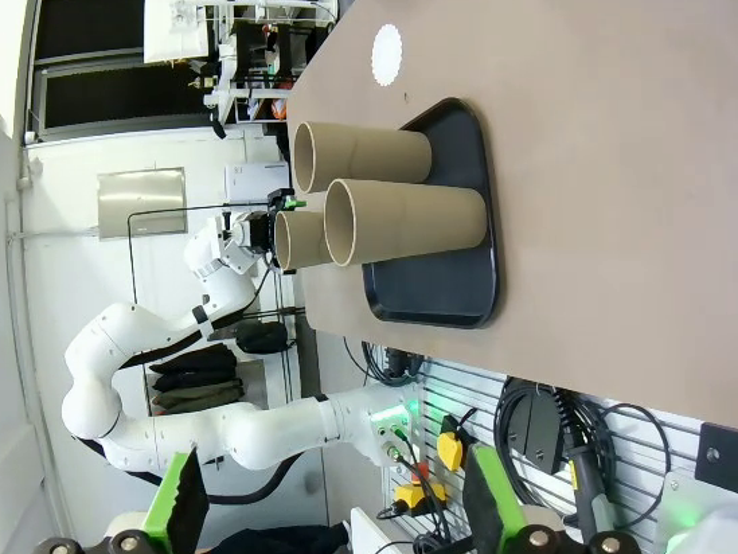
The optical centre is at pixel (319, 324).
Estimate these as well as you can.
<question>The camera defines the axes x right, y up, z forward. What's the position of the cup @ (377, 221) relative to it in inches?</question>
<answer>(2.1, 3.9, 17.2)</answer>
